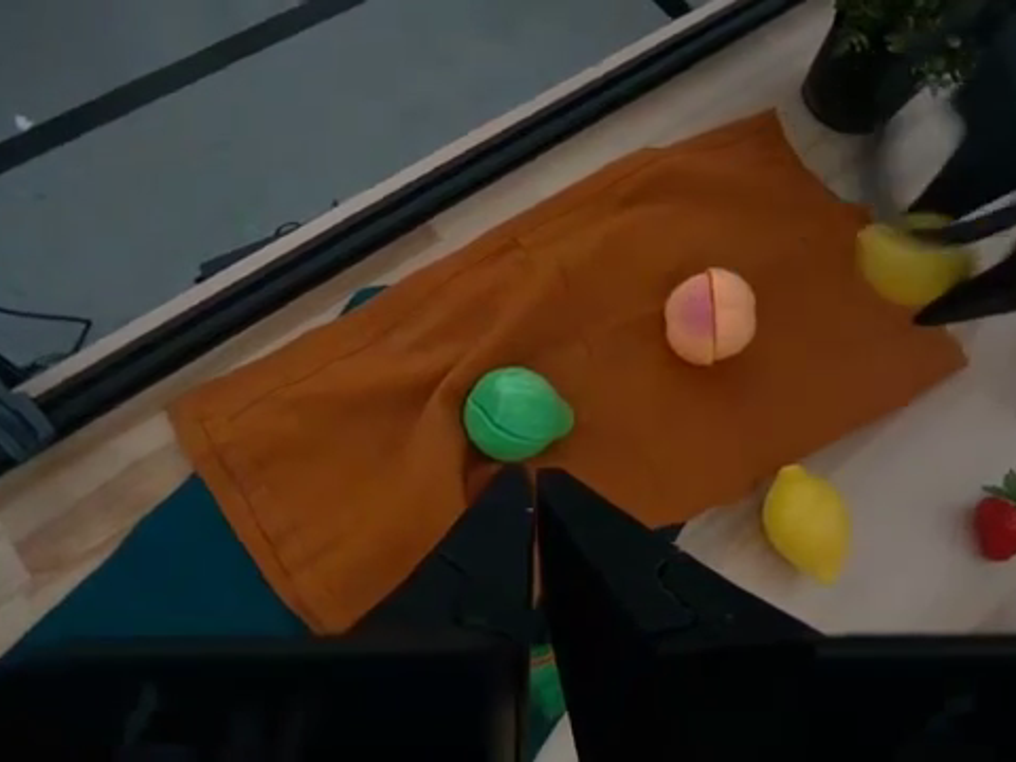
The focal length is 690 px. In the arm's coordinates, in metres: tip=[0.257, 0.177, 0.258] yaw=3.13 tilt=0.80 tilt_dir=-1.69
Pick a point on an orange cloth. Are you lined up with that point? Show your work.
Orange cloth: pixel (337, 464)
Where the gripper would land if lowered straight down: (440, 647)
Offset right in the image: about -0.058 m
Offset up in the image: about 0.092 m
Image right, in the arm's axes = (cos(yaw), sin(yaw)) = (cos(3.13), sin(3.13)) = (-1.000, 0.012)
Image up, in the arm's axes = (-sin(yaw), cos(yaw)) = (-0.012, -1.000)
Move = offset right * image right + offset up * image up = -0.058 * (-1.000, 0.012) + 0.092 * (-0.012, -1.000) = (0.057, -0.093) m
Target = tip + move = (0.257, 0.177) + (0.057, -0.093) = (0.314, 0.084) m
Distance to move = sqrt(0.057^2 + (-0.093)^2) = 0.109 m
Lined up (within 0.02 m)? 0.109 >= 0.02, so no
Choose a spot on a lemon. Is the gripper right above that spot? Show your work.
Lemon: pixel (803, 504)
Where the gripper would land if lowered straight down: (440, 647)
Offset right in the image: about 0.188 m
Offset up in the image: about 0.069 m
Image right, in the arm's axes = (cos(yaw), sin(yaw)) = (cos(3.13), sin(3.13)) = (-1.000, 0.012)
Image up, in the arm's axes = (-sin(yaw), cos(yaw)) = (-0.012, -1.000)
Move = offset right * image right + offset up * image up = 0.188 * (-1.000, 0.012) + 0.069 * (-0.012, -1.000) = (-0.189, -0.067) m
Target = tip + move = (0.257, 0.177) + (-0.189, -0.067) = (0.068, 0.110) m
Distance to move = sqrt((-0.189)^2 + (-0.067)^2) = 0.201 m
Lined up (within 0.02 m)? 0.201 >= 0.02, so no
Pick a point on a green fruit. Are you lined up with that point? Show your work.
Green fruit: pixel (517, 411)
Where the gripper would land if lowered straight down: (440, 647)
Offset right in the image: about 0.035 m
Offset up in the image: about 0.110 m
Image right, in the arm's axes = (cos(yaw), sin(yaw)) = (cos(3.13), sin(3.13)) = (-1.000, 0.012)
Image up, in the arm's axes = (-sin(yaw), cos(yaw)) = (-0.012, -1.000)
Move = offset right * image right + offset up * image up = 0.035 * (-1.000, 0.012) + 0.110 * (-0.012, -1.000) = (-0.036, -0.110) m
Target = tip + move = (0.257, 0.177) + (-0.036, -0.110) = (0.221, 0.067) m
Distance to move = sqrt((-0.036)^2 + (-0.110)^2) = 0.116 m
Lined up (within 0.02 m)? 0.116 >= 0.02, so no
